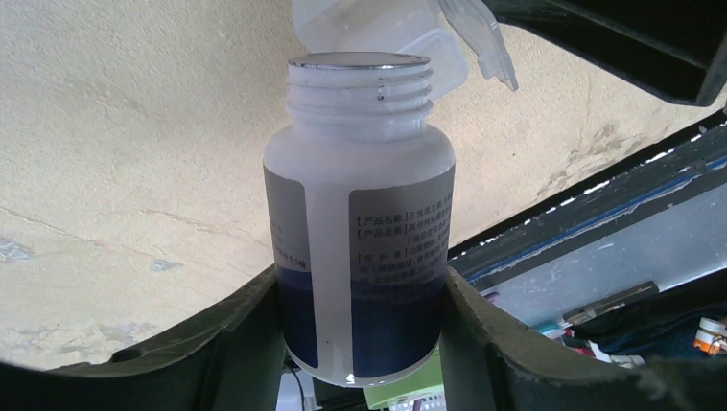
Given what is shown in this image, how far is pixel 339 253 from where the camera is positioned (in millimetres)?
97

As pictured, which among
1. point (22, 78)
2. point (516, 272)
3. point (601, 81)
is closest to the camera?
point (22, 78)

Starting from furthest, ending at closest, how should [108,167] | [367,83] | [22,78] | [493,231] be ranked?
[493,231]
[108,167]
[22,78]
[367,83]

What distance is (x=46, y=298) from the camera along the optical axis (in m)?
0.262

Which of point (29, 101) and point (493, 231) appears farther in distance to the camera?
point (493, 231)

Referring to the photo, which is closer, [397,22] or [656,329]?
[397,22]

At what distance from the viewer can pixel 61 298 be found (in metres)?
0.266

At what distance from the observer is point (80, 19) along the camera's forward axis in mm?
124

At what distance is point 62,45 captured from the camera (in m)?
0.130

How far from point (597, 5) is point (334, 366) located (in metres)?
0.108

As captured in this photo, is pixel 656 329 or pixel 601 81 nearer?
pixel 601 81

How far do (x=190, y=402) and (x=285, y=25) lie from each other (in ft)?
0.385

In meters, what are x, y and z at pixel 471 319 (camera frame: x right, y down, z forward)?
(0.024, 0.026, 0.092)

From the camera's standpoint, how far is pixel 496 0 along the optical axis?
110mm

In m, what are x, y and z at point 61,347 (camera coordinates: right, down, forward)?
(-0.236, 0.111, 0.336)

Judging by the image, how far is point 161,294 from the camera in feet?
0.966

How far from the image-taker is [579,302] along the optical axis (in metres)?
0.608

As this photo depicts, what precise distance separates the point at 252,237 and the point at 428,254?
0.570 feet

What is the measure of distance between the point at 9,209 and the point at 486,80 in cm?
21.8

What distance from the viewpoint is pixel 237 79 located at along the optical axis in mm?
154

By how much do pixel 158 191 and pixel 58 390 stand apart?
169 mm

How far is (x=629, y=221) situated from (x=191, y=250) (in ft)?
1.186

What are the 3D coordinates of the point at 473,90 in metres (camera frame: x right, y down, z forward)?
(0.051, -0.053, 0.187)
